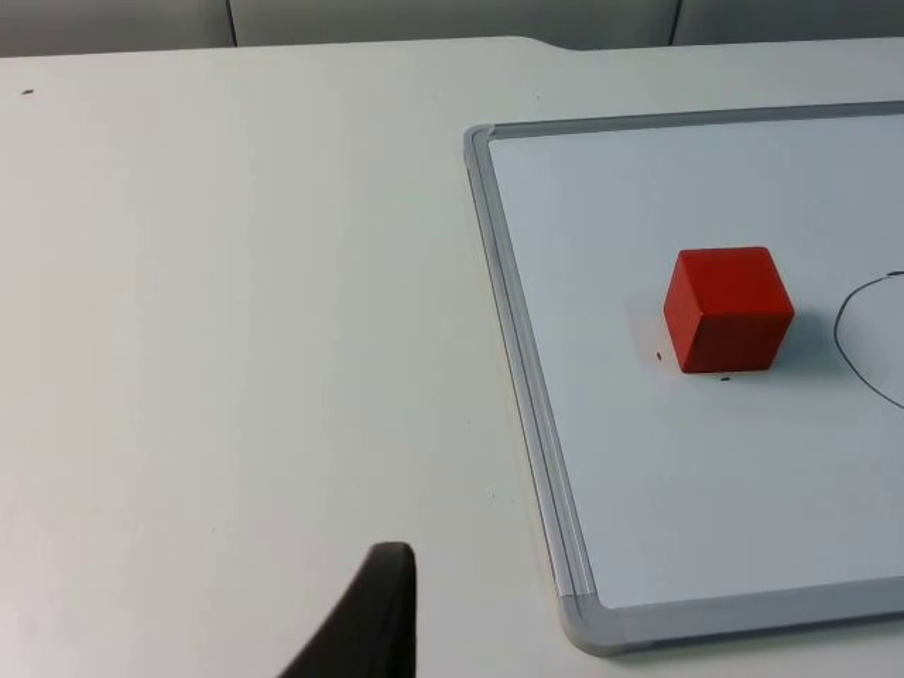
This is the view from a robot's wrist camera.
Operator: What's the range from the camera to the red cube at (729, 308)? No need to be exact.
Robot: 18 inches
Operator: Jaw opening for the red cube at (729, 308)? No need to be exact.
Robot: 3 inches
